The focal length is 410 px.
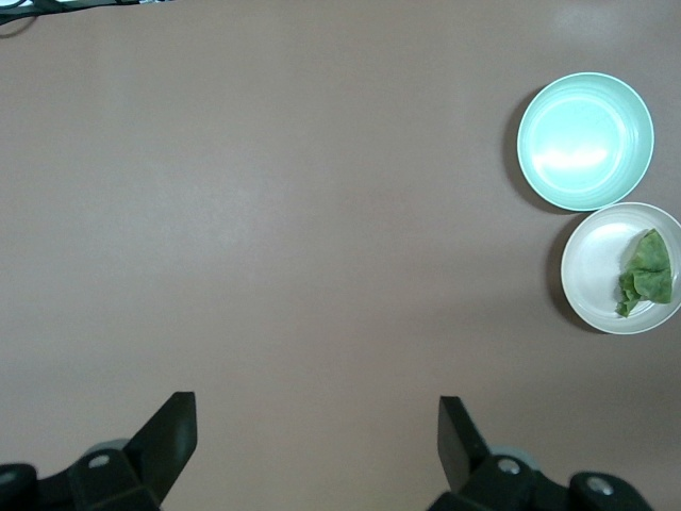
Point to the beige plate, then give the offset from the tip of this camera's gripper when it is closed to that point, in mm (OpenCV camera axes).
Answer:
(596, 265), offset (398, -54, 465)

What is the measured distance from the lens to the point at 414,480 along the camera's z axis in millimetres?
656

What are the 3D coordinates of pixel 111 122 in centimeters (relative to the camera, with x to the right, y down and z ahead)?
(-35.5, -20.9, 62.4)

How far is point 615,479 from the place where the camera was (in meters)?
0.097

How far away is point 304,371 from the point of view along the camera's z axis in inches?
25.50

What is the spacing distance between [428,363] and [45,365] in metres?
0.608

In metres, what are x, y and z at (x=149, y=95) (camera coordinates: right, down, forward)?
(-0.295, -0.250, 0.621)

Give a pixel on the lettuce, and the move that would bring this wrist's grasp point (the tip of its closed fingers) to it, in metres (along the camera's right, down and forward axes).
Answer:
(646, 275), offset (0.458, -0.040, 0.441)

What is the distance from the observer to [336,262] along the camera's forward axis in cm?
63.5

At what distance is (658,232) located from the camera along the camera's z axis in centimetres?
61.4

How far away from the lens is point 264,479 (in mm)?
660

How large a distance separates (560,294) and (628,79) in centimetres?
33.7

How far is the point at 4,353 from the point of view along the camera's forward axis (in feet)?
2.134

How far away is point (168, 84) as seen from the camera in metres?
0.619

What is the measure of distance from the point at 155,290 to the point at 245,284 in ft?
0.463

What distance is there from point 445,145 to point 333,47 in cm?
22.2
